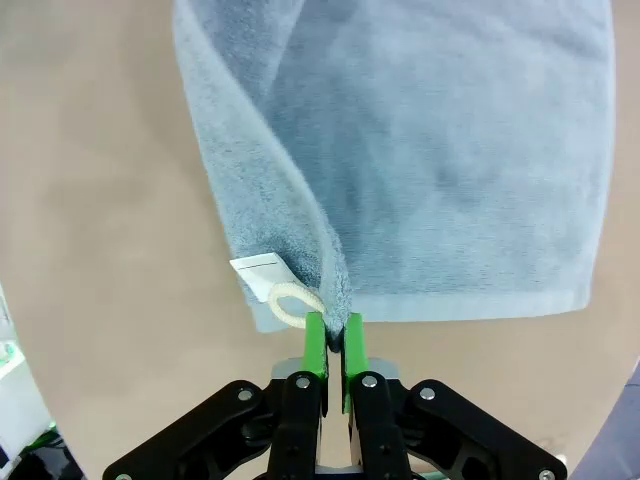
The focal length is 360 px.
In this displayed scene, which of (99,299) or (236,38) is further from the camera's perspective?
(99,299)

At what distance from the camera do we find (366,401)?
0.324ft

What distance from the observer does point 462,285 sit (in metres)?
0.22

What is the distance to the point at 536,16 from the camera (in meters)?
0.16

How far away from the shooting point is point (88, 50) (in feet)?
0.58

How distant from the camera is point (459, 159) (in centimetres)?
19.1

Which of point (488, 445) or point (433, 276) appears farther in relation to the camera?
point (433, 276)

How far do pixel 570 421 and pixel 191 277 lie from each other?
0.35 metres

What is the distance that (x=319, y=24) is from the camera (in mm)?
171

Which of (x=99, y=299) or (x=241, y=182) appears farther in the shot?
(x=99, y=299)

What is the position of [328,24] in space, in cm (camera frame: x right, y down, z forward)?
(0.4, -12.2, 17.1)

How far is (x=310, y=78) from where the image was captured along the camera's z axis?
181 mm

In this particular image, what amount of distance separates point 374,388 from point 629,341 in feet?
0.94

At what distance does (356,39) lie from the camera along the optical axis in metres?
0.17

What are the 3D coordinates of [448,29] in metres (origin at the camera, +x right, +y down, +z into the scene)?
(0.070, -0.122, 0.167)

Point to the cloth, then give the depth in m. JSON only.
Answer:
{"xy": [335, 305], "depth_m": 0.142}

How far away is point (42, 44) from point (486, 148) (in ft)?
1.02

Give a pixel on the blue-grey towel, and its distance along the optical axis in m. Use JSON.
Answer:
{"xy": [450, 150], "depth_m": 0.190}

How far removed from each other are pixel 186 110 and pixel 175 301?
0.408 ft
